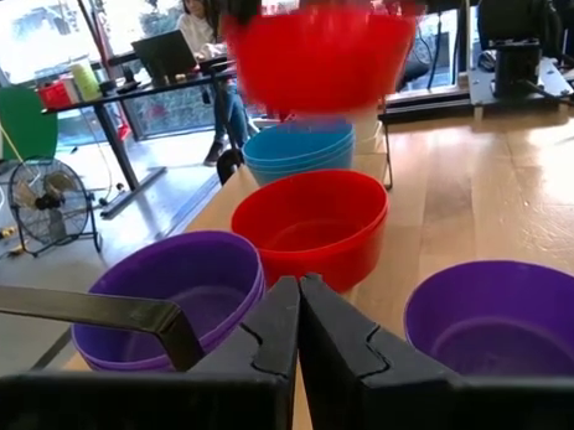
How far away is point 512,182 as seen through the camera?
47.4cm

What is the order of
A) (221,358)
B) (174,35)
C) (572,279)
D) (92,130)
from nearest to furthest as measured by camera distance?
(221,358)
(572,279)
(174,35)
(92,130)

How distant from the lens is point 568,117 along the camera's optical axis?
0.587 meters

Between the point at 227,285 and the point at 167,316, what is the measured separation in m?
0.190

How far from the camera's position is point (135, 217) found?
268.2 centimetres

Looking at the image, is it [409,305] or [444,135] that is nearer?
[409,305]

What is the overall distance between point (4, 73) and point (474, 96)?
4621mm

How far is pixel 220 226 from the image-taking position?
47.6 cm

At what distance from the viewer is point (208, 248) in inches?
11.47

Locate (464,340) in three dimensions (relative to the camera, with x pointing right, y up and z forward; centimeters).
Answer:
(12.8, -9.1, 29.6)

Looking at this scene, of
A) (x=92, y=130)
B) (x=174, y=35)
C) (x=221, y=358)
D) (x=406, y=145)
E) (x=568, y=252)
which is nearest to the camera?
(x=221, y=358)

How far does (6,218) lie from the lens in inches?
116.60

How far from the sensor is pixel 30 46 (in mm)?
3671

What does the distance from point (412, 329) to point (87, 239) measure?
2651mm

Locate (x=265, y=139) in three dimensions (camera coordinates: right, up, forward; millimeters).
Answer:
(-25, 86, 460)

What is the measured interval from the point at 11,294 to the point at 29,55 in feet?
15.064

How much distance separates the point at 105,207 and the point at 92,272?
87.1cm

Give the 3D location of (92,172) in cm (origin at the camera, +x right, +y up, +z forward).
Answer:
(-176.1, 38.1, 351.0)

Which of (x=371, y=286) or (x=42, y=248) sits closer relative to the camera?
(x=371, y=286)

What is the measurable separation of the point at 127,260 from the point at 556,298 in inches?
11.49

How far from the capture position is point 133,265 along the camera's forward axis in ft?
0.922

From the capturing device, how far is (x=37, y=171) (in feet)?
8.175
